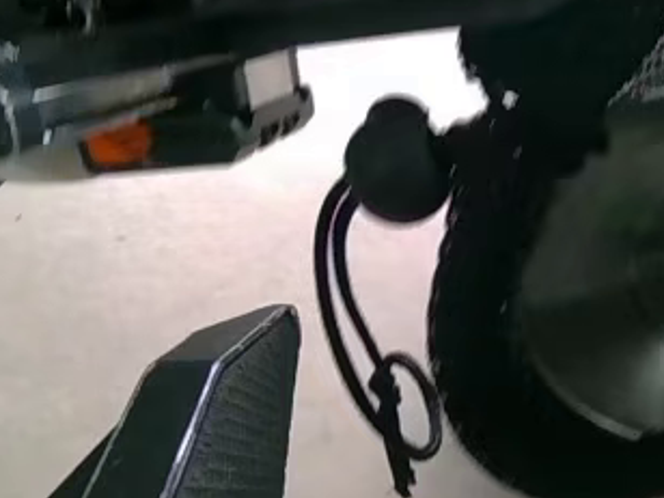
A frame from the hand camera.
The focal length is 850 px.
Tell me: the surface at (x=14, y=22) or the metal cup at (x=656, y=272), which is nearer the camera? surface at (x=14, y=22)
